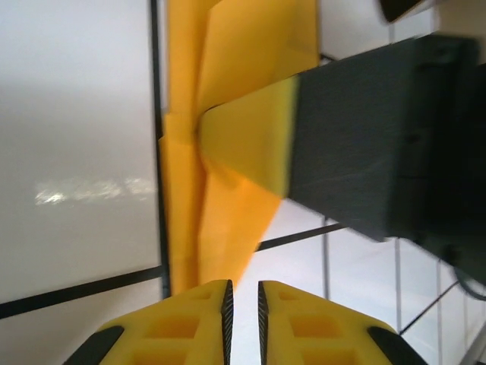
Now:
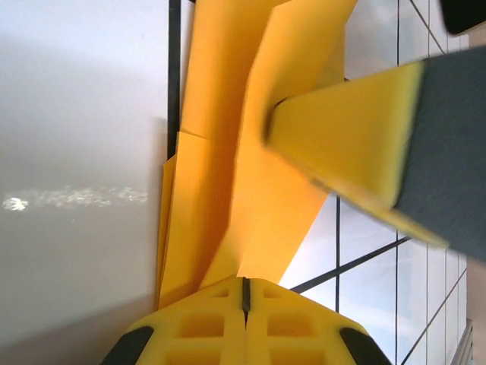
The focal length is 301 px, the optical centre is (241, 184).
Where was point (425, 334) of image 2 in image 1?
[437, 304]
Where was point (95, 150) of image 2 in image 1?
[95, 116]
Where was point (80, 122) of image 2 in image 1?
[83, 95]
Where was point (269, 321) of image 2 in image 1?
on the gripper
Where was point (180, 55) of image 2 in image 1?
[160, 43]
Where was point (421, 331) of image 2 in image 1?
[431, 300]
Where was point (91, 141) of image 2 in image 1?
[92, 109]
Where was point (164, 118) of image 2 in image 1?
[149, 92]
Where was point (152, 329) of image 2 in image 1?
on the gripper
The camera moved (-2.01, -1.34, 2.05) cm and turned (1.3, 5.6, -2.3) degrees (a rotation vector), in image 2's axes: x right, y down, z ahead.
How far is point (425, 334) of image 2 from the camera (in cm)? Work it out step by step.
Same point in image 1: (437, 304)
Lens distortion: small
With the camera's turn undone = (437, 304) rotated by (-1.3, -5.6, 2.3) degrees = (394, 312)
Parallax in x = 394 - 425 = -31 px
Pixels from centre = 394 - 241 = 153 px
Depth = (focal length * move right - pixels from centre * move ahead) / parallax = (301 * (-2.01) - 153 * 2.05) / (-31) = (-605.01 - 313.65) / (-31) = -918.66 / (-31) = 29.6 cm
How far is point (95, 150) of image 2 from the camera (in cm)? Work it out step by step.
Same point in image 1: (95, 116)
Lens distortion: small
With the camera's turn undone = (95, 116) rotated by (-1.3, -5.6, 2.3) degrees = (61, 113)
Parallax in y = 113 - 150 = -37 px
Pixels from centre = 113 - 184 = -71 px
Depth = (focal length * move down - pixels from centre * move ahead) / parallax = (301 * (-1.34) - (-71) * 2.05) / (-37) = (-403.34 - (-145.55)) / (-37) = -257.79 / (-37) = 7.0 cm
